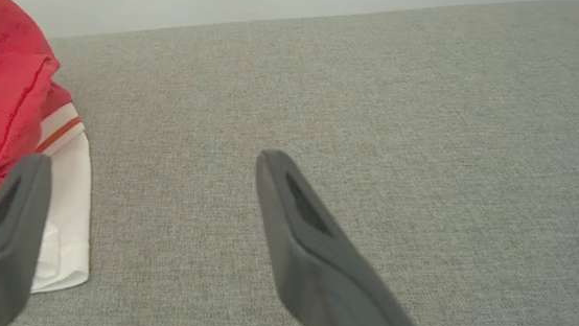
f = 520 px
distance camera to pixel (27, 36): 9.1 inches
lens-to-pixel (31, 37) distance: 9.2 inches
pixel (527, 290) depth value: 8.2 inches
far object pixel (577, 154) vs pixel (209, 49): pixel (209, 49)
camera range to pixel (376, 166): 10.2 inches
pixel (201, 194) camera depth: 9.4 inches
pixel (577, 154) distance from pixel (201, 194): 7.1 inches
